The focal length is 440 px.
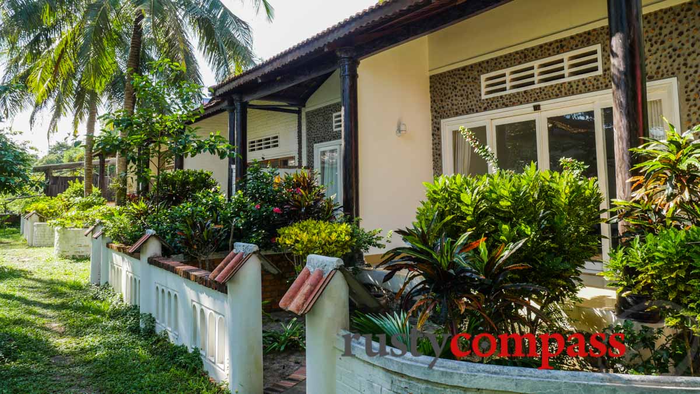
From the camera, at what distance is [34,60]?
1541 cm

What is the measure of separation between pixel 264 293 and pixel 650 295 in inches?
179

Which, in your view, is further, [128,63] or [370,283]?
[128,63]

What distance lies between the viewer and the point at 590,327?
3.70 m

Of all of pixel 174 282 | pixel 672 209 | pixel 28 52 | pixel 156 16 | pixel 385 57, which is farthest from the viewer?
pixel 28 52

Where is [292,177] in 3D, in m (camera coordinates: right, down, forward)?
(-0.84, -0.29, 6.49)

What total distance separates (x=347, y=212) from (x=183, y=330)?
112 inches

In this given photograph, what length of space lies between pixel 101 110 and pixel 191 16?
11.1m

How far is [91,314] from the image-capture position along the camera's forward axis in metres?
6.29

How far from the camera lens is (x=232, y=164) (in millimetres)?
9758

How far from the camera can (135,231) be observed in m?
6.75

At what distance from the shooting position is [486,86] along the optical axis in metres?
7.22

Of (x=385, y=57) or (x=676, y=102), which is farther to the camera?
(x=385, y=57)

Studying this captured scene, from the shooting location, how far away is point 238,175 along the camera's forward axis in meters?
9.29

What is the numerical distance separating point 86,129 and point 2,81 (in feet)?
11.2

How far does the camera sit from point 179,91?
7.23 metres

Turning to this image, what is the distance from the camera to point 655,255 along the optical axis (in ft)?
8.50

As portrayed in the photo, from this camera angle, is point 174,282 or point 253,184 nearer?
point 174,282

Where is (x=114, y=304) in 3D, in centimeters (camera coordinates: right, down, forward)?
(-348, 159, 652)

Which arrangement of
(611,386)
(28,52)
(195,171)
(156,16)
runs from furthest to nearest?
(28,52) → (156,16) → (195,171) → (611,386)

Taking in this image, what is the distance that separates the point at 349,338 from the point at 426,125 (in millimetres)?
5658

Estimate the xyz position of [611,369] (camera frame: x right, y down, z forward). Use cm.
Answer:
(178, 118, 301)

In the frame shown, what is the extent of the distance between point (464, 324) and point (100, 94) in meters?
20.4
